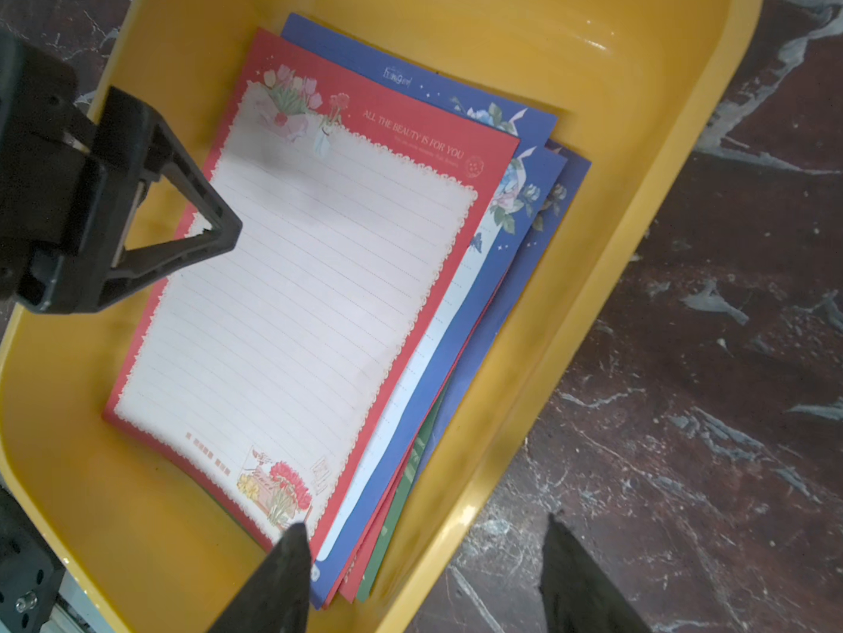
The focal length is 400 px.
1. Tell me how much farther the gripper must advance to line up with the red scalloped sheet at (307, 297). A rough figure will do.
The red scalloped sheet at (307, 297) is 15cm ahead.
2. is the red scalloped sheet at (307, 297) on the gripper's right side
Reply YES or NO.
NO
